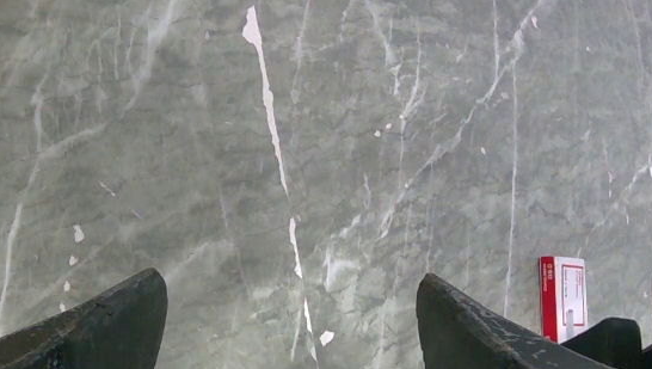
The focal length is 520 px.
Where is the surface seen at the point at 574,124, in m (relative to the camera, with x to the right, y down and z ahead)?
(0.205, -0.049, 0.434)

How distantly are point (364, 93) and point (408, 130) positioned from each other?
3.8 cm

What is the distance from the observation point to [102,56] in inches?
8.91

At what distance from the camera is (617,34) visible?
19.99 inches

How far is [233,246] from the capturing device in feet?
0.795

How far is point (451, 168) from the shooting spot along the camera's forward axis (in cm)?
33.8

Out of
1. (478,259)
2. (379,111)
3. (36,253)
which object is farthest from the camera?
(478,259)

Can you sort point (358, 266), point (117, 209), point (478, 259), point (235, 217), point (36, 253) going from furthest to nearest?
1. point (478, 259)
2. point (358, 266)
3. point (235, 217)
4. point (117, 209)
5. point (36, 253)

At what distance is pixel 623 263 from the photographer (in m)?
0.436

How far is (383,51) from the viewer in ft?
1.066

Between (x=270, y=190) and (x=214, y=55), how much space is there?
72 mm

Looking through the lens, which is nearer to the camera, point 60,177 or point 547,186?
point 60,177

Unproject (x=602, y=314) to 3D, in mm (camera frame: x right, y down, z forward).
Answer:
(217, 103, 403)

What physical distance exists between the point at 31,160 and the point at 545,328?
33.1 centimetres

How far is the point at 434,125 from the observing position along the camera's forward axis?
0.337m

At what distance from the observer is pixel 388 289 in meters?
0.289

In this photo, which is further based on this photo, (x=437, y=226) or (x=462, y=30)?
(x=462, y=30)

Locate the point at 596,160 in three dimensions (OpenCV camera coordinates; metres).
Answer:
(0.228, -0.020, 0.442)

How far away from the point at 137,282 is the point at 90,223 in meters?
0.096

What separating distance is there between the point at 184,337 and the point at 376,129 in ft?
0.530

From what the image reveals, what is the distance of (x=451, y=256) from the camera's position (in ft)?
1.058

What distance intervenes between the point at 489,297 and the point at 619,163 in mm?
222

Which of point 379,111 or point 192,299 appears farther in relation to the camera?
point 379,111
